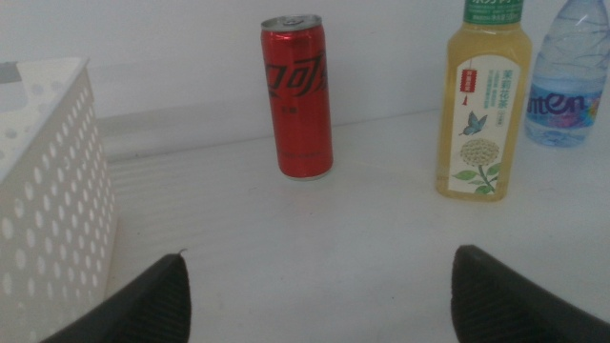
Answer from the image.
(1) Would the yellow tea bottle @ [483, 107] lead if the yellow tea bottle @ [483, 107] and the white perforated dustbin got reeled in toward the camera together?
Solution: no
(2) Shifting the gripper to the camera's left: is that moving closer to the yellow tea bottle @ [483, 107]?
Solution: no
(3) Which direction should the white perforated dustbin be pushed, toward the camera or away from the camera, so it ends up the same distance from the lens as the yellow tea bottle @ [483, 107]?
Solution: away from the camera
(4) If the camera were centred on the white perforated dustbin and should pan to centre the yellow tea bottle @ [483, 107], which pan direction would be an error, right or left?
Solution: left
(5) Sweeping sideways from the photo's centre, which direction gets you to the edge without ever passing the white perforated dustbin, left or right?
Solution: right
